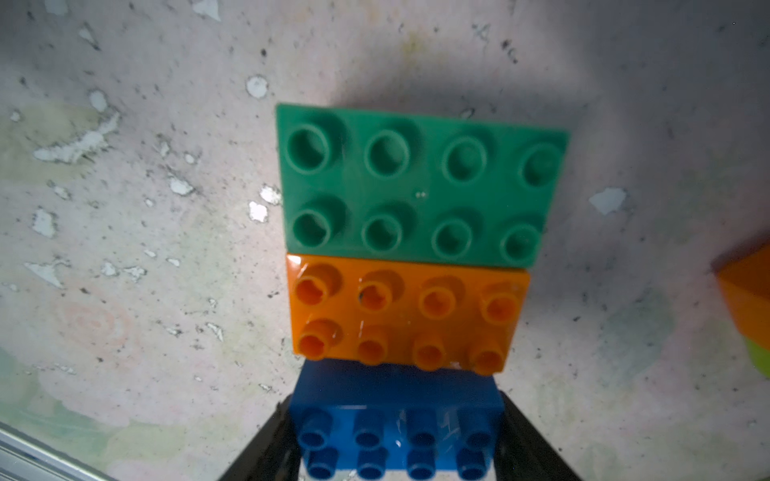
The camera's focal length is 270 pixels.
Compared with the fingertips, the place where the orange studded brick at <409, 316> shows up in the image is higher.
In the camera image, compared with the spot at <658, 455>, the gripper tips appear higher.
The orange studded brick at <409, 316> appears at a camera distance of 7.4 cm.
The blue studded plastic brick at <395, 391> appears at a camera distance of 8.3 cm.
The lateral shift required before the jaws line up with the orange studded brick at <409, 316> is 0.5 cm to the right.
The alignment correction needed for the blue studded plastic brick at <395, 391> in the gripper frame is 0.2 cm to the right and 1.4 cm up.
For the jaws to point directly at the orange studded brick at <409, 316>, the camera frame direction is up.
